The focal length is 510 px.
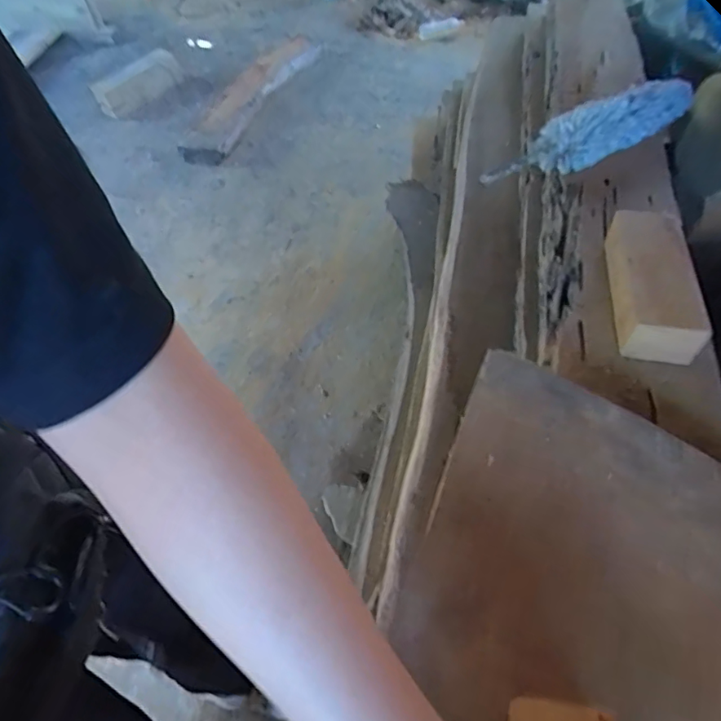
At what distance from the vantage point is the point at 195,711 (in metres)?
0.926

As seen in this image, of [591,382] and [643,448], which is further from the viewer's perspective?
[591,382]

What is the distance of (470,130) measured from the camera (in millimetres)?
1018

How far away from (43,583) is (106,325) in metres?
0.168

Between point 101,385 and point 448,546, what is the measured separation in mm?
234

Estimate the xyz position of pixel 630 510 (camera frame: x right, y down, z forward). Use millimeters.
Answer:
(175, 97, 328)

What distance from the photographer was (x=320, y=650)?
169 mm

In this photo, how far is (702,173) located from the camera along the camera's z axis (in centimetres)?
79.0

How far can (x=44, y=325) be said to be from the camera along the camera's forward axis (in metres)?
0.140

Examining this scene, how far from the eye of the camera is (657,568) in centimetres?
30.2

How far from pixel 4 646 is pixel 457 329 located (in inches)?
20.26

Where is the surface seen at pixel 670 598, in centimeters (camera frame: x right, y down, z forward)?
(17.9, 13.7, 29.3)

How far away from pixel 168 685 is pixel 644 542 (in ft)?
3.096

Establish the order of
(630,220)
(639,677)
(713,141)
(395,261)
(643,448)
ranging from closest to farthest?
(639,677)
(643,448)
(630,220)
(713,141)
(395,261)

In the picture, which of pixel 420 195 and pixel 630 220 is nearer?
pixel 630 220

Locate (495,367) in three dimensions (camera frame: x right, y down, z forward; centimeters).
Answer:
(10.6, 0.5, 39.9)

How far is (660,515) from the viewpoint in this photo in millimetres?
327

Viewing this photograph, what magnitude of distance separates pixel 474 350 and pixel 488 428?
239mm

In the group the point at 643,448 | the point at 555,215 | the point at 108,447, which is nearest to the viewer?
the point at 108,447

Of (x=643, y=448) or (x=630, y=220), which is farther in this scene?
(x=630, y=220)

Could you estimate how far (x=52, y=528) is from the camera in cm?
26.6

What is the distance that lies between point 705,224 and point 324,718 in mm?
930

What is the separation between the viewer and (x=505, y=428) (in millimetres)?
366
